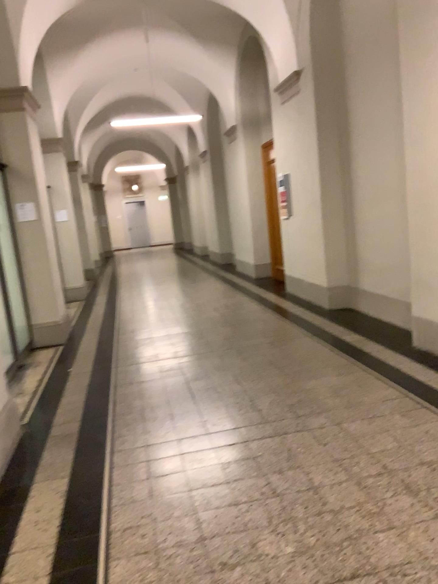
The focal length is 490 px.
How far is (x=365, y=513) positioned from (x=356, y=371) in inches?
72.8

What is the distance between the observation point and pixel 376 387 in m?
3.58

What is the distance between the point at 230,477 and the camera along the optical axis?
2.60 meters

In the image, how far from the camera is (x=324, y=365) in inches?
165

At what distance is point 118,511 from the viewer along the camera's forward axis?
2.38 meters

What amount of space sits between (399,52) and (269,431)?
3.38 metres

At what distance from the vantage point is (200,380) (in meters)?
4.11

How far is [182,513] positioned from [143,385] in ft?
6.16

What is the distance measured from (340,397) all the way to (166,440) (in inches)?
50.2

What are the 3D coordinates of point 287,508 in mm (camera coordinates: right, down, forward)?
(323, 1039, 2268)

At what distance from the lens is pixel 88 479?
2.71m

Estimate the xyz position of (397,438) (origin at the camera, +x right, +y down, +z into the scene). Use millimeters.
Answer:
(1038, 884, 2824)

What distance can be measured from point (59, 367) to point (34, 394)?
0.76 m

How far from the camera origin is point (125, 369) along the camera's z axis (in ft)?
15.0

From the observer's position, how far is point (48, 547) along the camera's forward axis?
2.17 m

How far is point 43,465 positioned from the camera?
292 centimetres

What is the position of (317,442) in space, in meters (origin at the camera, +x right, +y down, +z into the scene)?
(0.58, 0.93, 2.87)

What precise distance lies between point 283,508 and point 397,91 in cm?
386
